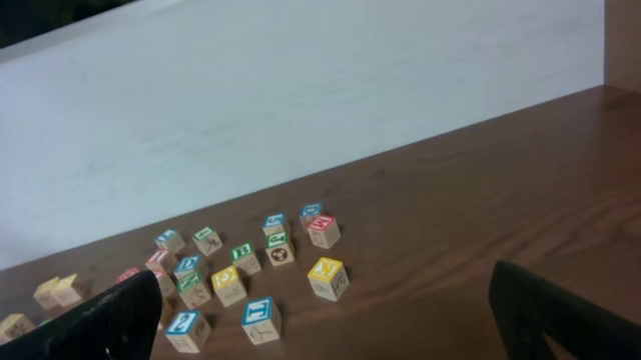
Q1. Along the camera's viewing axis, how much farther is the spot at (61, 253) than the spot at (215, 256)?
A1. 18 centimeters

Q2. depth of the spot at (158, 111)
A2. 57 centimeters

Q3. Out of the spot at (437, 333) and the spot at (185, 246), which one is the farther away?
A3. the spot at (185, 246)

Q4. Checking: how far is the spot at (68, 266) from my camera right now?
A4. 61 centimeters

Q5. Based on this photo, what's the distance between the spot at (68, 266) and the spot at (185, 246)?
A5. 26 centimeters

